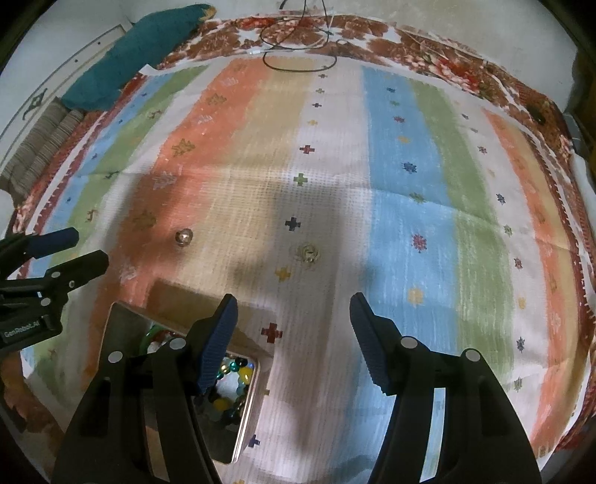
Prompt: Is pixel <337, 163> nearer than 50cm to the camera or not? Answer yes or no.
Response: Yes.

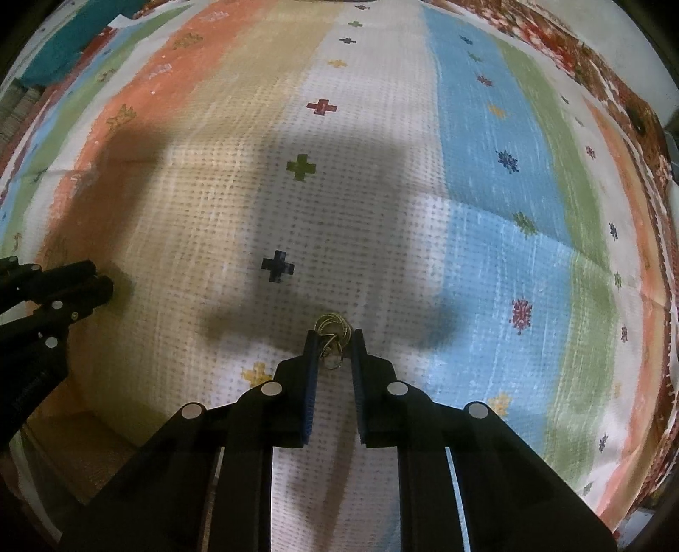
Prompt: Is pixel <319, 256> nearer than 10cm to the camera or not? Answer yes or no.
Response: No.

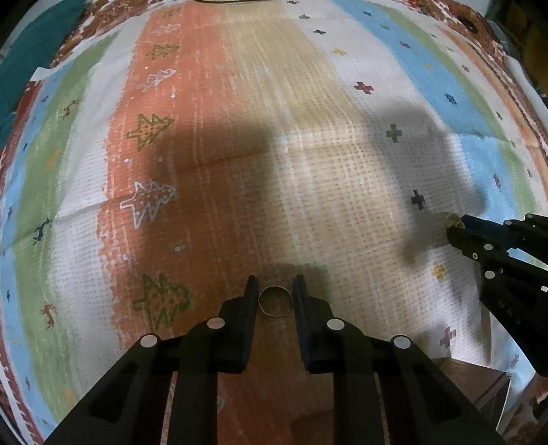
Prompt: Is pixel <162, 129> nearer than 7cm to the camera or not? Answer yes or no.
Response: No.

